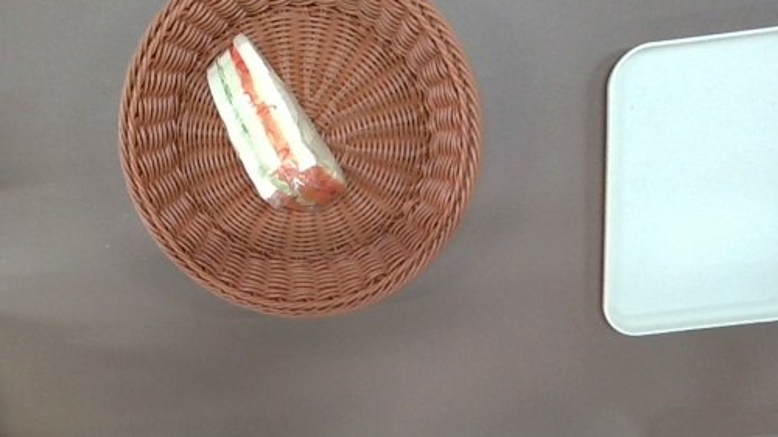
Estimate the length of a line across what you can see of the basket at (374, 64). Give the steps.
Physical size ≈ 28.8 cm
Edges: (120, 129), (480, 129)
Apparent size = 480 - 120 = 360 px
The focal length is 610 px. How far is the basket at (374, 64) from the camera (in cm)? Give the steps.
Distance from the camera = focal length * physical size / apparent size = 610 * 28.8 / 360 = 48.8 cm
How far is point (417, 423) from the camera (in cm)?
62.5
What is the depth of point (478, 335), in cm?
59.3
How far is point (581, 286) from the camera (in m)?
0.576
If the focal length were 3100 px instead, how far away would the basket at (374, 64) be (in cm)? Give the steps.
Distance from the camera = focal length * physical size / apparent size = 3100 * 28.8 / 360 = 248.0 cm
